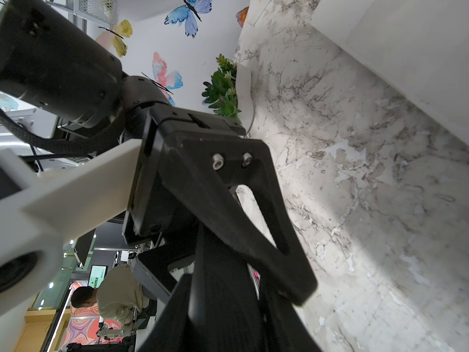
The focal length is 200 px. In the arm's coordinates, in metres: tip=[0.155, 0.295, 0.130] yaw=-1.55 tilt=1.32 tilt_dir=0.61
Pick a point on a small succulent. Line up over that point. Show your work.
Small succulent: pixel (220, 94)
Going straight down, the gripper lands at: (384, 287)
Offset right in the picture ≈ -0.149 m
Offset up in the picture ≈ 0.299 m
Picture right, in the arm's axes = (cos(yaw), sin(yaw)) = (cos(-1.55), sin(-1.55)) = (0.021, -1.000)
Picture up, in the arm's axes = (-sin(yaw), cos(yaw)) = (1.000, 0.021)
Move = offset right × picture right + offset up × picture up = -0.149 × (0.021, -1.000) + 0.299 × (1.000, 0.021) = (0.296, 0.155) m
Goal = tip + move = (0.155, 0.295) + (0.296, 0.155) = (0.451, 0.450) m
Distance to move = √(0.296² + 0.155²) = 0.334 m
Lined up before the move (within 0.02 m)? 0.334 ≥ 0.02, so no
